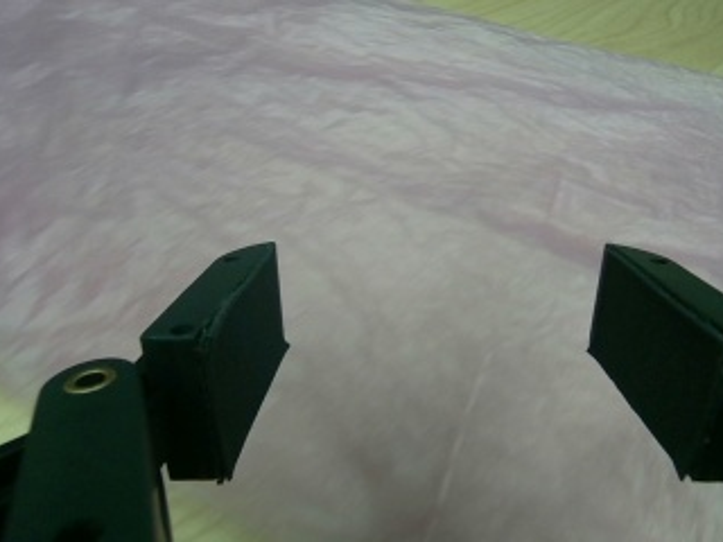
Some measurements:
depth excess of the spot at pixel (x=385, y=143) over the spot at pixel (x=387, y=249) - 1.0 inches
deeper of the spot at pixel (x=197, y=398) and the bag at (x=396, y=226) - the bag at (x=396, y=226)
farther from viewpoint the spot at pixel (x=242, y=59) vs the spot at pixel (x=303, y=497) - the spot at pixel (x=242, y=59)
